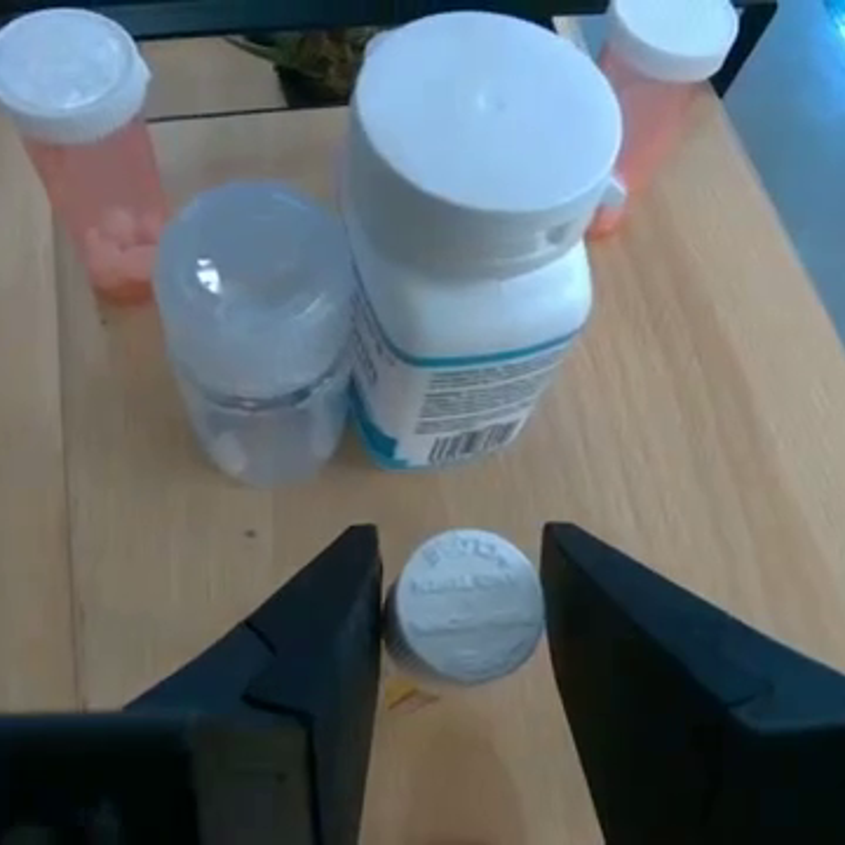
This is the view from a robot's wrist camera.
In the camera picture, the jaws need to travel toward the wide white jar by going up.
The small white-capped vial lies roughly two centimetres from the fingertips.
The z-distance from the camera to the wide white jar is eleven centimetres.
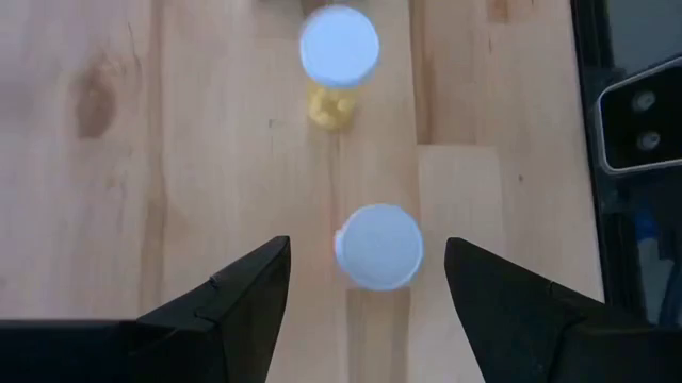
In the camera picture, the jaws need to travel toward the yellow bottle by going up.
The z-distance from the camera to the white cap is eleven centimetres.
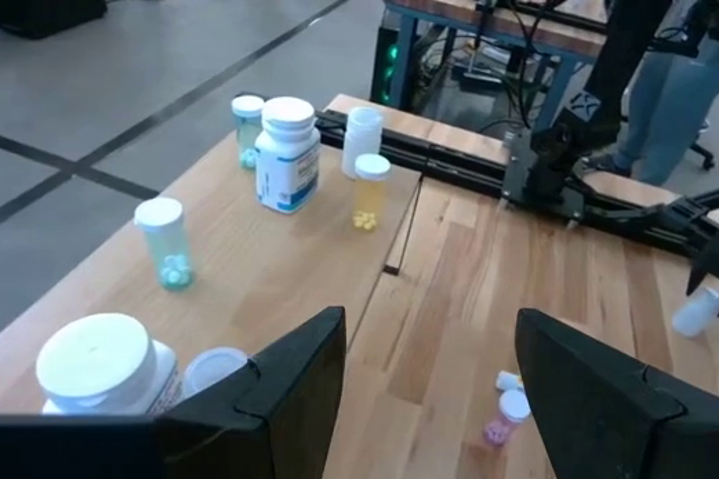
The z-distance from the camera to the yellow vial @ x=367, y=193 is thirty-six centimetres.
